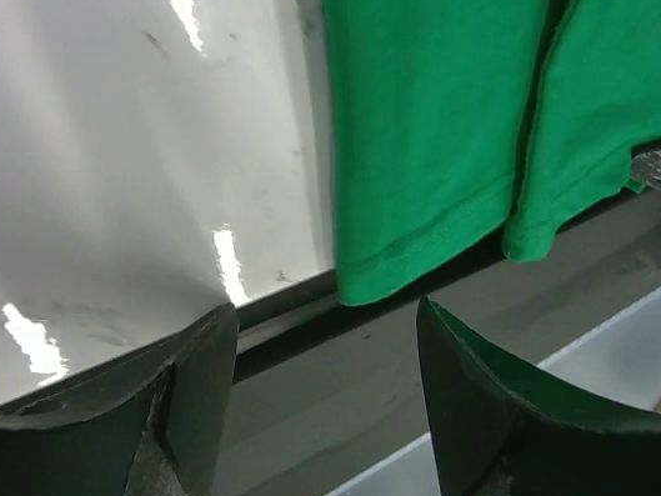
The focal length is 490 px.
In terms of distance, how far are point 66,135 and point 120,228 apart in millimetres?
25

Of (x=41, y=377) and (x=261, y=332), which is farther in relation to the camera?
(x=261, y=332)

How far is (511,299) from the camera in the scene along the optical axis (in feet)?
0.805

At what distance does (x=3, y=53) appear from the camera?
0.085m

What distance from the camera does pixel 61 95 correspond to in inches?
3.69

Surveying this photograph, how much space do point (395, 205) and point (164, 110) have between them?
0.074 metres

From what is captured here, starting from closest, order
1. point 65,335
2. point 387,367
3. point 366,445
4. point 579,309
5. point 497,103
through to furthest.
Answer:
point 65,335, point 497,103, point 387,367, point 366,445, point 579,309

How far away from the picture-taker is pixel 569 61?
15.5 cm

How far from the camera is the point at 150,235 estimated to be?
0.121 meters

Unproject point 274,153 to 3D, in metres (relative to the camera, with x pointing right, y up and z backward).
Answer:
(-0.015, 0.025, -0.127)

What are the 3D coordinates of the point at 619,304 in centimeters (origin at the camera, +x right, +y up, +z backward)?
(20.1, -3.9, -33.8)

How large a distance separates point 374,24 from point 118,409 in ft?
0.316

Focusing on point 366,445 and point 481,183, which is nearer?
point 481,183

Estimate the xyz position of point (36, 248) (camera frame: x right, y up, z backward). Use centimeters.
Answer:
(-6.5, 0.0, -10.7)

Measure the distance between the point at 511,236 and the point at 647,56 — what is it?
7.9cm

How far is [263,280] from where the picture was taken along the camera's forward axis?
0.492 ft

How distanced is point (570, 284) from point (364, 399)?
0.462 feet

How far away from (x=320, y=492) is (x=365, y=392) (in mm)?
69

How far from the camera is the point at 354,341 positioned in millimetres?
192

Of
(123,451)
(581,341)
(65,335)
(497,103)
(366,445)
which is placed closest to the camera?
(123,451)

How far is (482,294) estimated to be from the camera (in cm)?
22.7

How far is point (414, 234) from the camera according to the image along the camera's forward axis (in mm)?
165
